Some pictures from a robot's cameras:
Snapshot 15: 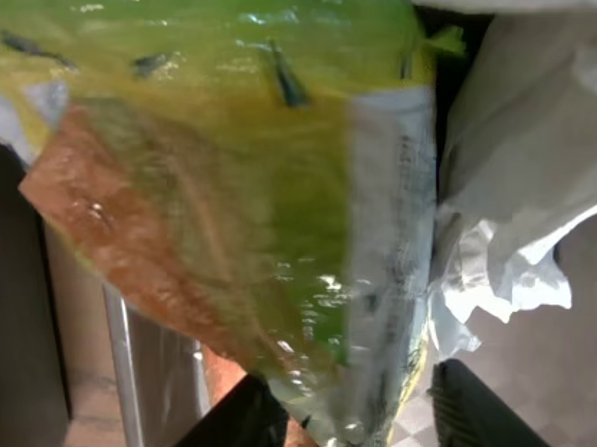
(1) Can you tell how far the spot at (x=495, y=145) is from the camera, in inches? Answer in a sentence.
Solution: Looking through the camera, the spot at (x=495, y=145) is about 2.6 inches away.
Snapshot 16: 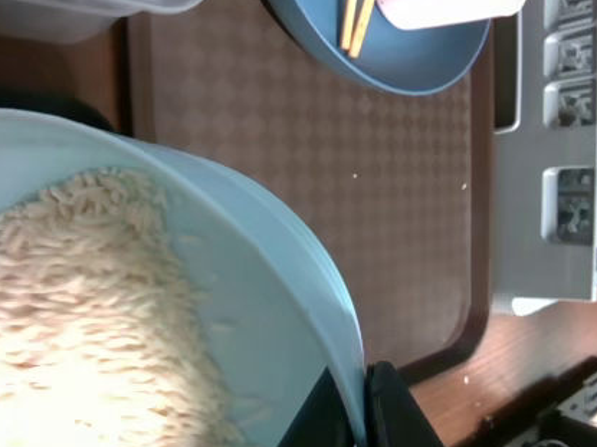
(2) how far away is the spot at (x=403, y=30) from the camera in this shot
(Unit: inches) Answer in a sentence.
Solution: Seen from the camera, the spot at (x=403, y=30) lies at a depth of 12.8 inches.
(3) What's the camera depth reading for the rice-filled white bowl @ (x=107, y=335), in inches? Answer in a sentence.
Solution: The z-distance from the camera to the rice-filled white bowl @ (x=107, y=335) is 4.4 inches.
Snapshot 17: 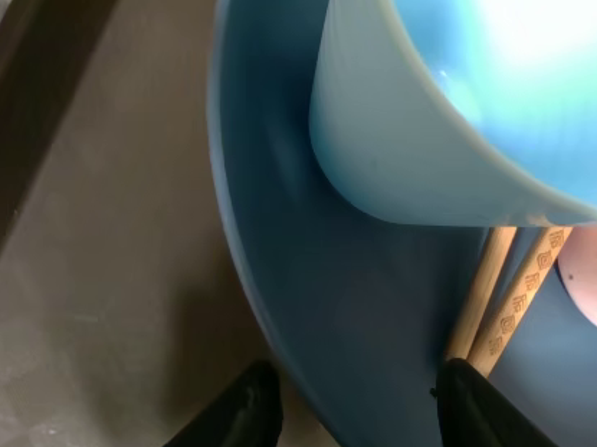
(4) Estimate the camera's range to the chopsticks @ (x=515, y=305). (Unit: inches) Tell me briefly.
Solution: Measured from the camera, the chopsticks @ (x=515, y=305) are 4.9 inches away.
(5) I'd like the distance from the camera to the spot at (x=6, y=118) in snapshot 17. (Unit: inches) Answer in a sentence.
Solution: Seen from the camera, the spot at (x=6, y=118) in snapshot 17 lies at a depth of 4.7 inches.
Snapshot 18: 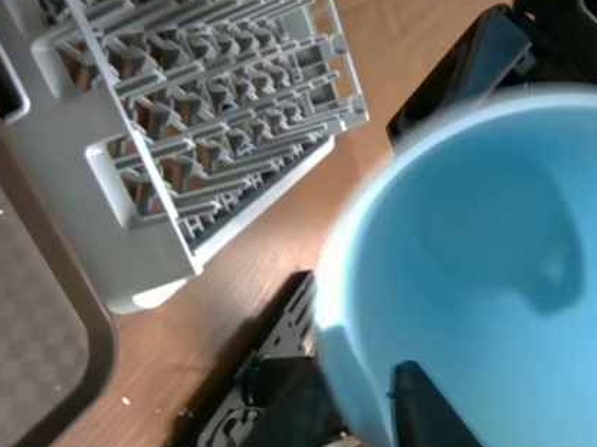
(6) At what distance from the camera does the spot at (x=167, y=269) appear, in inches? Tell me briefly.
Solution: The depth of the spot at (x=167, y=269) is 13.8 inches.
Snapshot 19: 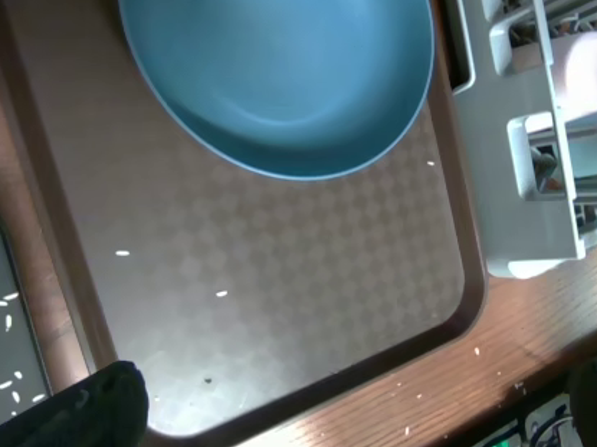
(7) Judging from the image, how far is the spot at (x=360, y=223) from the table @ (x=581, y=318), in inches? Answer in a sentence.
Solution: Between the spot at (x=360, y=223) and the table @ (x=581, y=318), the distance is 11.0 inches.
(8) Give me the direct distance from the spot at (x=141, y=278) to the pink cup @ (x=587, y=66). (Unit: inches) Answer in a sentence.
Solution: Measured point to point, the spot at (x=141, y=278) and the pink cup @ (x=587, y=66) are 13.1 inches apart.
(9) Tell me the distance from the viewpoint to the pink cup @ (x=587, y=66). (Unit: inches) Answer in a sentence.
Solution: The distance from the camera to the pink cup @ (x=587, y=66) is 11.9 inches.
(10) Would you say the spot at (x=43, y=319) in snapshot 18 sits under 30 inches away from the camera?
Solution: Yes
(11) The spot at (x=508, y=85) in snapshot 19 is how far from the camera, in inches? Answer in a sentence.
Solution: The spot at (x=508, y=85) in snapshot 19 lies at roughly 12.9 inches from the camera.
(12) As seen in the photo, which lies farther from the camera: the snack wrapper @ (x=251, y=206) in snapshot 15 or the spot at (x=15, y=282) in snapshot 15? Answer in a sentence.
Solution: Comparing the spot at (x=15, y=282) in snapshot 15 and the snack wrapper @ (x=251, y=206) in snapshot 15, the more distant object is the spot at (x=15, y=282) in snapshot 15.
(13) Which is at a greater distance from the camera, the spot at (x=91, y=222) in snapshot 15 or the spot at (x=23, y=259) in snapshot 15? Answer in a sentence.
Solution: As for the spot at (x=91, y=222) in snapshot 15 and the spot at (x=23, y=259) in snapshot 15, the farther away is the spot at (x=23, y=259) in snapshot 15.
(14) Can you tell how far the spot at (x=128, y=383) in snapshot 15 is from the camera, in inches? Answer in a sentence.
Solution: In camera coordinates, the spot at (x=128, y=383) in snapshot 15 has a depth of 4.7 inches.
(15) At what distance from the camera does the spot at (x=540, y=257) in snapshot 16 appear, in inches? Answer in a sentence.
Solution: The z-distance from the camera to the spot at (x=540, y=257) in snapshot 16 is 14.8 inches.
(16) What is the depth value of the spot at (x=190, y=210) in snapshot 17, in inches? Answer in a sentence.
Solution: The picture puts the spot at (x=190, y=210) in snapshot 17 at a depth of 5.1 inches.
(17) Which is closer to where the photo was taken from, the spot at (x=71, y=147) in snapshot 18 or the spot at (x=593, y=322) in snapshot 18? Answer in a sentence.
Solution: Out of the spot at (x=71, y=147) in snapshot 18 and the spot at (x=593, y=322) in snapshot 18, closest to the camera is the spot at (x=593, y=322) in snapshot 18.
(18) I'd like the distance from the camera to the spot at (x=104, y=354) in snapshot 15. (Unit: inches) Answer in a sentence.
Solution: The camera is separated from the spot at (x=104, y=354) in snapshot 15 by 5.4 inches.
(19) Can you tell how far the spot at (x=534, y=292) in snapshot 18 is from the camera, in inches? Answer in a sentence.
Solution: From where the picture was taken, the spot at (x=534, y=292) in snapshot 18 is about 5.3 inches away.
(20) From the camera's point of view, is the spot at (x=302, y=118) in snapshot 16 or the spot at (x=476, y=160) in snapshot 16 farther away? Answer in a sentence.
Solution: Of the two, the spot at (x=476, y=160) in snapshot 16 and the spot at (x=302, y=118) in snapshot 16, the farther is the spot at (x=476, y=160) in snapshot 16.
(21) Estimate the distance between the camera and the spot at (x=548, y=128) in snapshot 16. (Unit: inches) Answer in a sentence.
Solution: The distance between the camera and the spot at (x=548, y=128) in snapshot 16 comes out to 14.3 inches.
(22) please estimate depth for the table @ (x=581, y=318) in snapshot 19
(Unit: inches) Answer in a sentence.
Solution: The range from the camera to the table @ (x=581, y=318) in snapshot 19 is 17.8 inches.
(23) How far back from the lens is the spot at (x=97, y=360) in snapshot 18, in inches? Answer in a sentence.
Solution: Relative to the camera, the spot at (x=97, y=360) in snapshot 18 sits at a depth of 14.7 inches.
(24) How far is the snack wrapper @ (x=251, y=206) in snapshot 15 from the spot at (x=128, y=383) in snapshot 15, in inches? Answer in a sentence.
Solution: The actual distance between the snack wrapper @ (x=251, y=206) in snapshot 15 and the spot at (x=128, y=383) in snapshot 15 is close to 3.0 inches.
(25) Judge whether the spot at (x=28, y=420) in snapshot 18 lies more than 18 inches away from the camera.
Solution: No
